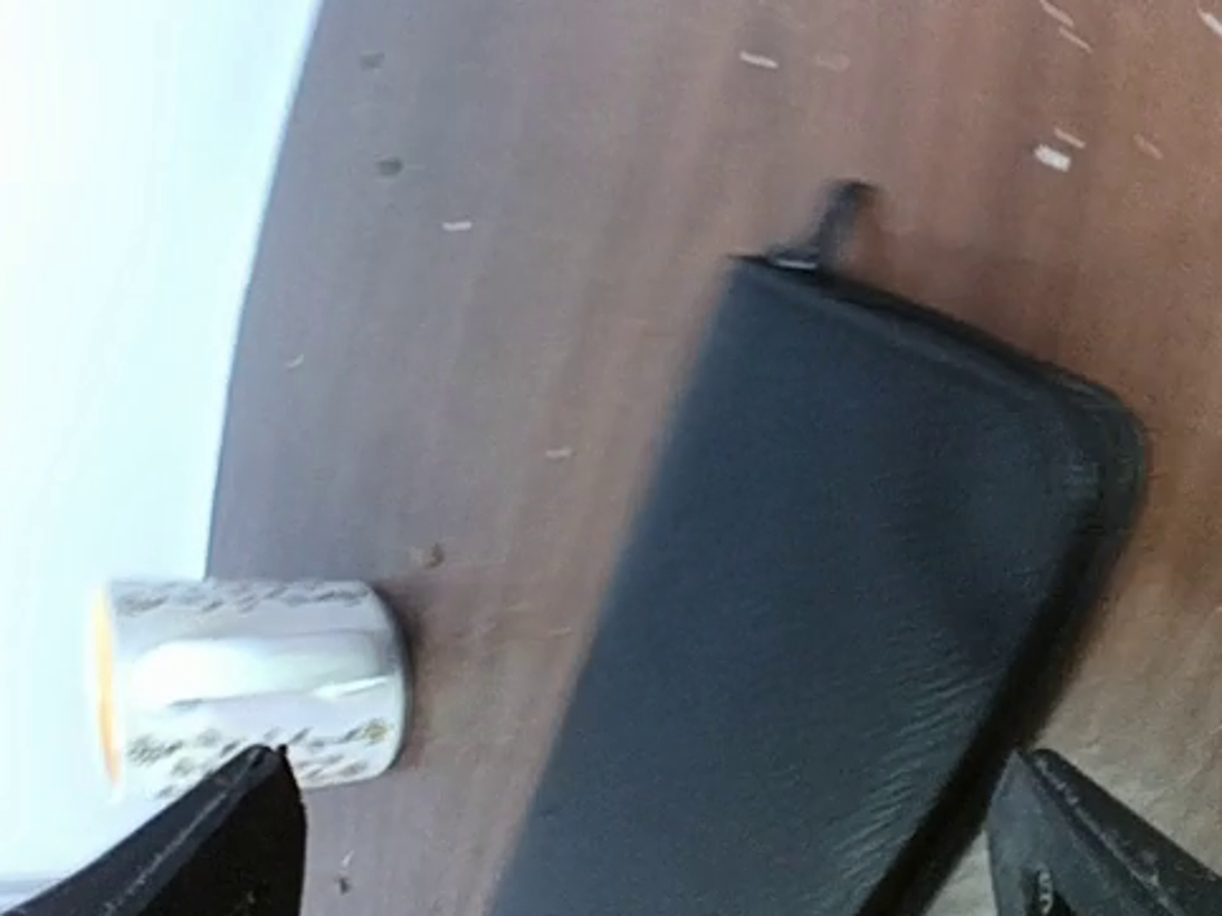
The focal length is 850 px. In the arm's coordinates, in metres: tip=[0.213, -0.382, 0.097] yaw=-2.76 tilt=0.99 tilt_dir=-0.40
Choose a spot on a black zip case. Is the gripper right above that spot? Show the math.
Black zip case: at (871, 600)
Going straight down, the gripper lands at: (899, 728)
Offset right in the picture ≈ -0.006 m
Offset up in the picture ≈ 0.022 m
Picture right, in the arm's axes = (cos(yaw), sin(yaw)) = (cos(-2.76), sin(-2.76)) = (-0.928, -0.372)
Picture up, in the arm's axes = (-sin(yaw), cos(yaw)) = (0.372, -0.928)
Move = offset right × picture right + offset up × picture up = -0.006 × (-0.928, -0.372) + 0.022 × (0.372, -0.928) = (0.014, -0.018) m
Target = tip + move = (0.213, -0.382) + (0.014, -0.018) = (0.227, -0.400) m
Distance to move = √(0.014² + (-0.018)²) = 0.023 m
Lined up (within 0.02 m)? 0.023 ≥ 0.02, so no
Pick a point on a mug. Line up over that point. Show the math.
Mug: at (251, 681)
Going straight down, the gripper lands at: (899, 728)
Offset right in the picture ≈ -0.228 m
Offset up in the picture ≈ -0.021 m (measured parallel to the ground, though from here the point appears above the landing spot)
Picture right, in the arm's axes = (cos(yaw), sin(yaw)) = (cos(-2.76), sin(-2.76)) = (-0.928, -0.372)
Picture up, in the arm's axes = (-sin(yaw), cos(yaw)) = (0.372, -0.928)
Move = offset right × picture right + offset up × picture up = -0.228 × (-0.928, -0.372) + (-0.021) × (0.372, -0.928) = (0.204, 0.104) m
Target = tip + move = (0.213, -0.382) + (0.204, 0.104) = (0.417, -0.278) m
Distance to move = √(0.204² + 0.104²) = 0.229 m
Lined up before moving (within 0.02 m)? 0.229 ≥ 0.02, so no
